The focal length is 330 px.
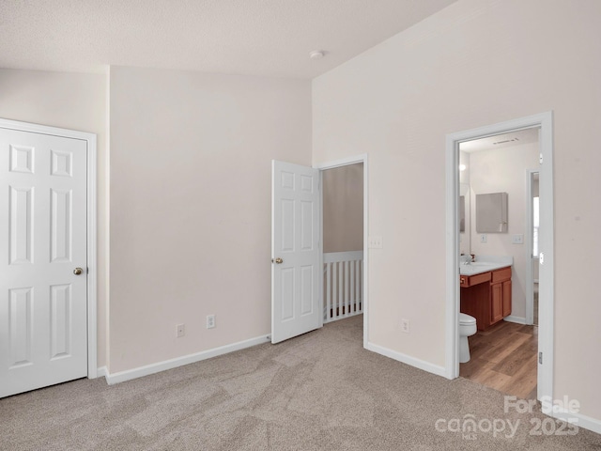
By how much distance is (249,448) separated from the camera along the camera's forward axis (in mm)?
1847

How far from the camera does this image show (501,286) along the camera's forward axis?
414 cm

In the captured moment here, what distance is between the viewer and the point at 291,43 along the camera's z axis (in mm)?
2887

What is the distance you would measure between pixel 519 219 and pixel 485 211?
439 millimetres

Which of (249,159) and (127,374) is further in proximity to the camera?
(249,159)

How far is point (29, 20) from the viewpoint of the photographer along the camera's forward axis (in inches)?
79.7

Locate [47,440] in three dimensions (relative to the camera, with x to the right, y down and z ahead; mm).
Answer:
(-1526, 1294, 1961)

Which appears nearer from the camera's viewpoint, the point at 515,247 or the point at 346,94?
the point at 346,94

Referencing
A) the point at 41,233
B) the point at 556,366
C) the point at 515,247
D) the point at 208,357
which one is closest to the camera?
the point at 556,366

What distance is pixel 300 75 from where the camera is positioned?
3.73 meters

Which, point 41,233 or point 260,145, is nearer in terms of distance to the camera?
point 41,233

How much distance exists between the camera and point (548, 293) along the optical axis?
215 centimetres

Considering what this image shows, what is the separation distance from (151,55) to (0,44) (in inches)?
37.5

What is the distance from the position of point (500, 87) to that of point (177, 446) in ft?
10.5

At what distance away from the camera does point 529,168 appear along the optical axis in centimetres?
428

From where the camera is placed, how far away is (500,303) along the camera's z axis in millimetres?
4117

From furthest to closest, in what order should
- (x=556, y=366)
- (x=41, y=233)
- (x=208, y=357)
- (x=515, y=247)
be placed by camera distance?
(x=515, y=247), (x=208, y=357), (x=41, y=233), (x=556, y=366)

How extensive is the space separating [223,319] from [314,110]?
261 cm

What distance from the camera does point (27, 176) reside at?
2551mm

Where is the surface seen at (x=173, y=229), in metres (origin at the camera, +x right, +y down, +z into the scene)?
(-1.16, 0.04, 2.97)

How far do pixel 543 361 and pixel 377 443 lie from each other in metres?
1.28

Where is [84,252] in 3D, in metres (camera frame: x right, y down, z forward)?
(-1.86, 0.23, 2.79)

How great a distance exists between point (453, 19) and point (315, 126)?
1.73m
